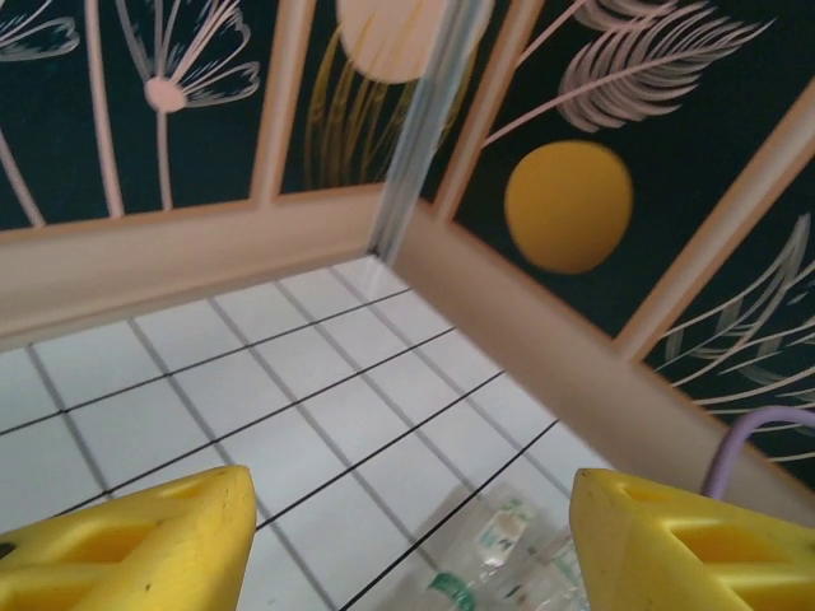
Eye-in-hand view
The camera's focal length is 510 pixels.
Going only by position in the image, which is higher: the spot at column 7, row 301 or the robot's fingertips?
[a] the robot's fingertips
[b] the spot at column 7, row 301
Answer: [b] the spot at column 7, row 301
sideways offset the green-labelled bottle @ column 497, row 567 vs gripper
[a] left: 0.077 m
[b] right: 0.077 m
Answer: [b] right: 0.077 m
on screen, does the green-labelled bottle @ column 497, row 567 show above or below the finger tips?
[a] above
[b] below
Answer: [b] below
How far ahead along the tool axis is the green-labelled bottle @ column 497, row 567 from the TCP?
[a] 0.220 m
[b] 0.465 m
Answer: [a] 0.220 m
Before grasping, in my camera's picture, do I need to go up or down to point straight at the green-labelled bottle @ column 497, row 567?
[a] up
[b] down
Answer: [b] down
